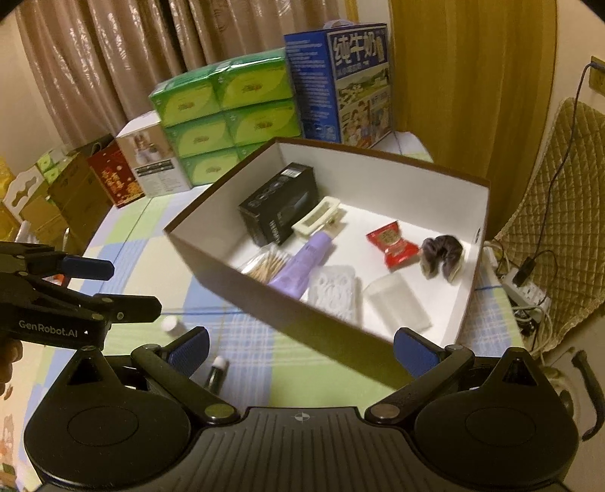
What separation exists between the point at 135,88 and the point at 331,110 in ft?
4.450

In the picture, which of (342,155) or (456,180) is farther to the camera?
(342,155)

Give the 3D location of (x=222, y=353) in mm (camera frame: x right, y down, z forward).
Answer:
(-100, 115, 334)

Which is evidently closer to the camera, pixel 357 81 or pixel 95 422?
pixel 95 422

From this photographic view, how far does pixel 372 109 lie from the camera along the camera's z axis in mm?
515

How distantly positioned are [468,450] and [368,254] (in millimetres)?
359

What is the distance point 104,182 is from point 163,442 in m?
0.709

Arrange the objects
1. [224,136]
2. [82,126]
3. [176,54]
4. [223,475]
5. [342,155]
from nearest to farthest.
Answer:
[223,475] < [342,155] < [224,136] < [176,54] < [82,126]

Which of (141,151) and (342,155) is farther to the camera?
(141,151)

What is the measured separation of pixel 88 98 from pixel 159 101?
1.386m

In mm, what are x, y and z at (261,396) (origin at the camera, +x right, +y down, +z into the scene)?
(-46, 150, 289)

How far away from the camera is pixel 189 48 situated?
98.5 centimetres

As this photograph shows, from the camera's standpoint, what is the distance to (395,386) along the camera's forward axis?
25.6cm

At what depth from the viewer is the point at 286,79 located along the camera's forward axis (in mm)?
403

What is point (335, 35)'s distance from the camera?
34.5 centimetres

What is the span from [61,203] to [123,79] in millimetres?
758

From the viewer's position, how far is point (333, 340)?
0.249 meters

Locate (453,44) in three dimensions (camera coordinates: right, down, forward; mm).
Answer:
(339, -486, 421)

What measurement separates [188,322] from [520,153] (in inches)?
37.54

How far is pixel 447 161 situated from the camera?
0.670m

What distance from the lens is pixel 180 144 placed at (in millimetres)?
504

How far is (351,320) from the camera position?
313mm

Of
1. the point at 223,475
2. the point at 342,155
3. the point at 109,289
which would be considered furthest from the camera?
the point at 109,289
